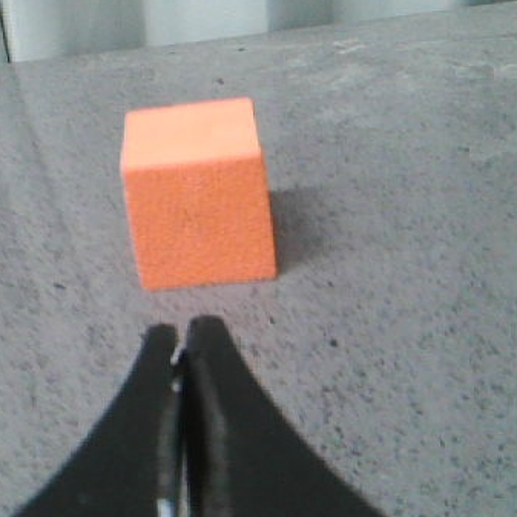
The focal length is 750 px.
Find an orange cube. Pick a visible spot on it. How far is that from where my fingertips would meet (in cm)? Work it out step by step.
Where the fingertips would meet: pixel (197, 376), depth ≈ 11.7 cm
Orange cube: pixel (195, 181), depth ≈ 30.7 cm
Ahead = object depth − fingertip depth = 30.7 − 11.7 = 19.0 cm
Right of the fingertips ≈ 0.0 cm
Down from the fingertips ≈ -2.8 cm
Distance = √(ahead² + right² + down²) = √(19.0² + 0.0² + (-2.8)²) = 19.2 cm
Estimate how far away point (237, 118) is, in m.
0.334
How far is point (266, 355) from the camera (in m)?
0.295
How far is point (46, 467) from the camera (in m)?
0.258
